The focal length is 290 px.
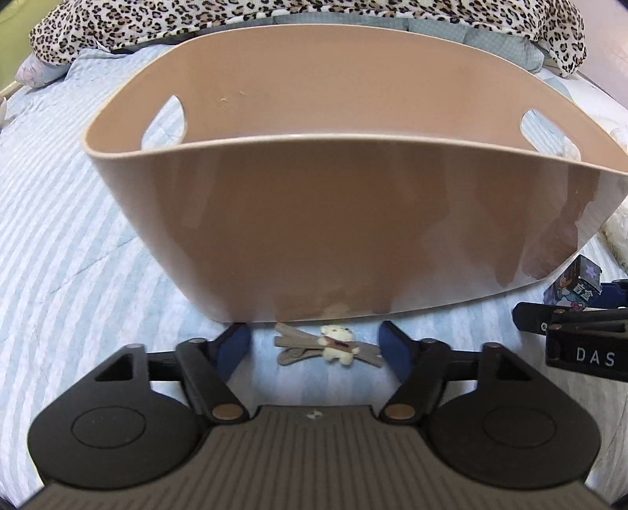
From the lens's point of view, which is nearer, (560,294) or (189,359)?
(189,359)

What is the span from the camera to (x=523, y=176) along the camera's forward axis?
0.232 ft

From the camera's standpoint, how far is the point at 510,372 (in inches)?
2.88

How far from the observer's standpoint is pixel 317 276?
0.348ft

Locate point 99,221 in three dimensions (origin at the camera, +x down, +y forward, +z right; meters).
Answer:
(-0.028, 0.185, -0.171)

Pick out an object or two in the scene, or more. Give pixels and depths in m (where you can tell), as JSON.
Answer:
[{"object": "purple star", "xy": [590, 271]}, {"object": "small cream bear", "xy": [329, 346], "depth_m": 0.143}, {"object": "beige plastic basket", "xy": [353, 235], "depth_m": 0.087}]

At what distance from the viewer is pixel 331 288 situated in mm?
115

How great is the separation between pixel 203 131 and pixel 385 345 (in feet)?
0.643

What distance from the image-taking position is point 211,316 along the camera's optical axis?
0.138 m

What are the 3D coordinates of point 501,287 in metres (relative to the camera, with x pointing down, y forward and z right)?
(0.018, 0.147, 0.110)

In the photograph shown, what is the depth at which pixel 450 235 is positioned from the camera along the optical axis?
94mm

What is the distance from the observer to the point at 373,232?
0.285 feet

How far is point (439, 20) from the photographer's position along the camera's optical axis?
16.69 inches

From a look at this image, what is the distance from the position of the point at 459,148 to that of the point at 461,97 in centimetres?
24.2

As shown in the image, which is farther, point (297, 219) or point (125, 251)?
point (125, 251)

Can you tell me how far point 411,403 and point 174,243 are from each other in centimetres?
8.3

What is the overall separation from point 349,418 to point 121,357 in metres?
0.075

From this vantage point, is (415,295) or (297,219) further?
(415,295)
